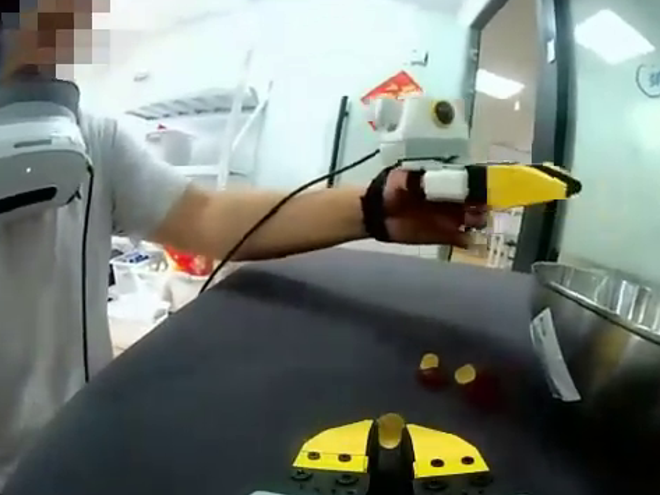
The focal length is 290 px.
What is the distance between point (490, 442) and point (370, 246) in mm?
1638

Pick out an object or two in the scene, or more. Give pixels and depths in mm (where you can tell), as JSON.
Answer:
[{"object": "dark table", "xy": [236, 389], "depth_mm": 153}, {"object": "small yellow candy", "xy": [388, 427], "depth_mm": 100}, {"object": "red candy", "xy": [487, 389], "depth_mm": 160}, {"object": "person", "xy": [30, 225]}]

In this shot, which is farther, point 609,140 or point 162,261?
point 162,261

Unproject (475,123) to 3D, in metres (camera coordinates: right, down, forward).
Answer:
(0.833, -0.789, 1.528)

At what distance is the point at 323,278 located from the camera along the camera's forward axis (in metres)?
0.398

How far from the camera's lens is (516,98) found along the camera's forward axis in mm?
1418

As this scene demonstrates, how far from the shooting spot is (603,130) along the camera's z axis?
0.457 m

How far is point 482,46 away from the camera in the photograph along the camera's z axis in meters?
1.396

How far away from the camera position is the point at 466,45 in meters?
1.450

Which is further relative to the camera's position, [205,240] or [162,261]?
[162,261]

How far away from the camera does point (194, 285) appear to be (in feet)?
5.070

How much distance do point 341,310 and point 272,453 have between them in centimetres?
19.0

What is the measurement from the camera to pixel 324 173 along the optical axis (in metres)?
1.805

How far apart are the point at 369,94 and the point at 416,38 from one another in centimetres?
53.2

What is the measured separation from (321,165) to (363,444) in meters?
1.823

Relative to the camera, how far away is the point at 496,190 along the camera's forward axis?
0.163 metres

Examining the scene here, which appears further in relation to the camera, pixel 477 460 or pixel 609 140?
pixel 609 140

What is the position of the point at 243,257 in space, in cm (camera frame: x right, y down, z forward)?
(-11.0, 1.0, 36.4)
